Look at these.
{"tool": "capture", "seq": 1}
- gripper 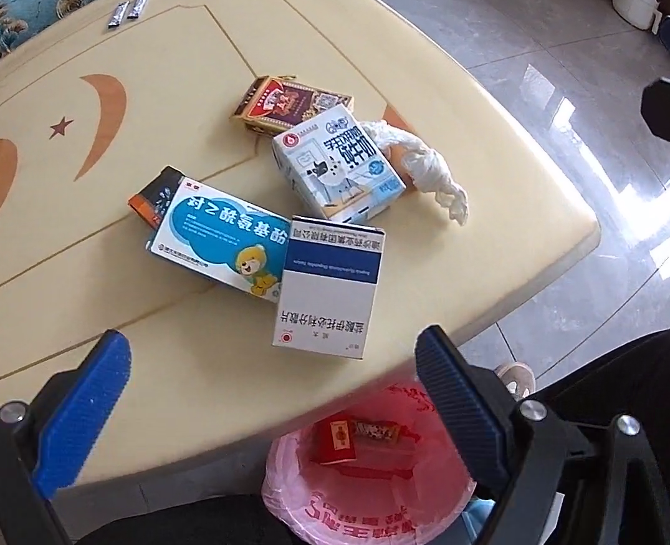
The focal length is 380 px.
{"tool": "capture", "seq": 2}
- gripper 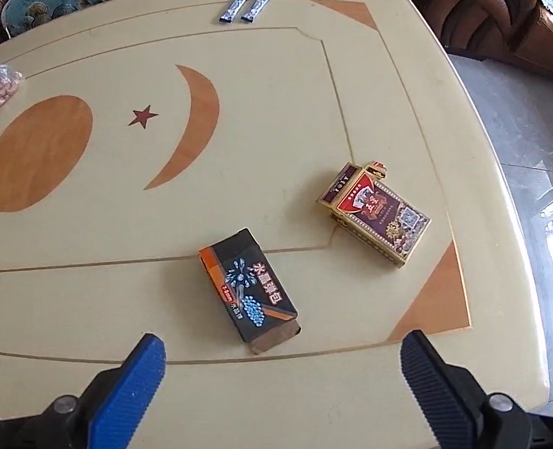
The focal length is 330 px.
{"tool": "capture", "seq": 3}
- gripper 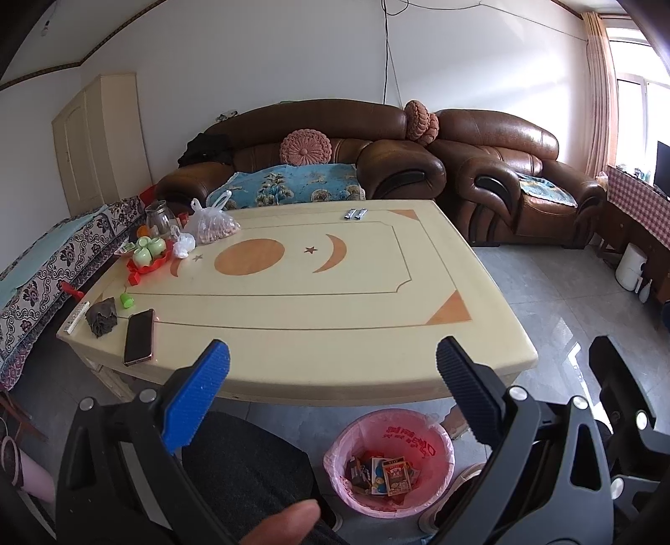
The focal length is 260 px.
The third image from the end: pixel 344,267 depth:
9.5 in
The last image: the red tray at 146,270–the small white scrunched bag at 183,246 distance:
5.9 in
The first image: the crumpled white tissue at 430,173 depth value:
11.2 in
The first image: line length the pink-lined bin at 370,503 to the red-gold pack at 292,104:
22.1 in
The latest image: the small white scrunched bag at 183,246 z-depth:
27.8 in
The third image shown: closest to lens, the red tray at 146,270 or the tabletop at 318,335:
The tabletop
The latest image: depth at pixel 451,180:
54.3 in
